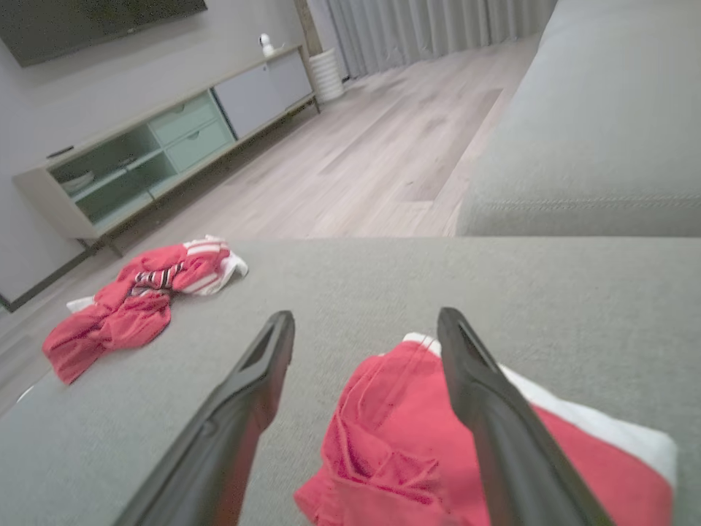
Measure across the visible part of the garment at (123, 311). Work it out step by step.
Actual size ≈ 23.6 cm
Endpoints: (51, 362), (224, 242)
Size in pixels = √((224 − 51)² + (362 − 242)²) = 211 px
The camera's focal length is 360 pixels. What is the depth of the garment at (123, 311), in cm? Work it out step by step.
Distance from the camera = focal length × actual size ÷ size in pixels = 360 × 23.6 ÷ 211 = 40.3 cm
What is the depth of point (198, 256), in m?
0.44
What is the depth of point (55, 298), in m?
1.67
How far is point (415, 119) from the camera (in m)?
2.02
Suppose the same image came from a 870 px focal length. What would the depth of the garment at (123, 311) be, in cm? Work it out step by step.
Distance from the camera = focal length × actual size ÷ size in pixels = 870 × 23.6 ÷ 211 = 97.3 cm
